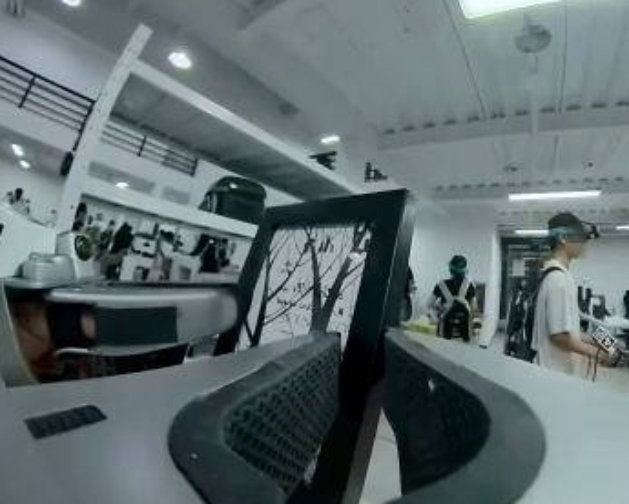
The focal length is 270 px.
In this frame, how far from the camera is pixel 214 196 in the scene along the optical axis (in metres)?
1.402

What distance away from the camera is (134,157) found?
6.318 m

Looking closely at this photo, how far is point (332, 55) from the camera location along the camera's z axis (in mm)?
1847

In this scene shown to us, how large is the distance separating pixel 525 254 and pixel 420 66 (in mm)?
4559

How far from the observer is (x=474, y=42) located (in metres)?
1.341

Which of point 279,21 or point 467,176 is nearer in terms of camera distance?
point 279,21

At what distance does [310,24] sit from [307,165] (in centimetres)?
112.4

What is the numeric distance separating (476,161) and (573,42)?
2.213m

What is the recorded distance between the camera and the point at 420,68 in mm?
1757

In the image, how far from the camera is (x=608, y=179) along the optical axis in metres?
2.536

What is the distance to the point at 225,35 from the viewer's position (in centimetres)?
155.3

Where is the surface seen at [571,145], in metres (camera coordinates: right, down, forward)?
(2.881, -1.104, 2.127)

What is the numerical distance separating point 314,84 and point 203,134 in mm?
1384

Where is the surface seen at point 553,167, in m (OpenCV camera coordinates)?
(3.159, -1.025, 2.707)

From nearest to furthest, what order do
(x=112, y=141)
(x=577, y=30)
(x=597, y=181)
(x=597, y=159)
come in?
1. (x=577, y=30)
2. (x=597, y=159)
3. (x=597, y=181)
4. (x=112, y=141)

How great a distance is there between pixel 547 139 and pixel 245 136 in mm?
3103

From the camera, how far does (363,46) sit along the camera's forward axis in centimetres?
167.1

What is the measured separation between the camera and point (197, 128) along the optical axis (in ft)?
4.005

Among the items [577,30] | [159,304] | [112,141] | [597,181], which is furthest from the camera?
[112,141]

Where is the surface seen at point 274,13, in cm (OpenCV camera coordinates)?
(-29.3, -139.0, 127.5)

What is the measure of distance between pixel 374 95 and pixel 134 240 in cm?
589.0

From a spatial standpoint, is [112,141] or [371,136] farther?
[112,141]
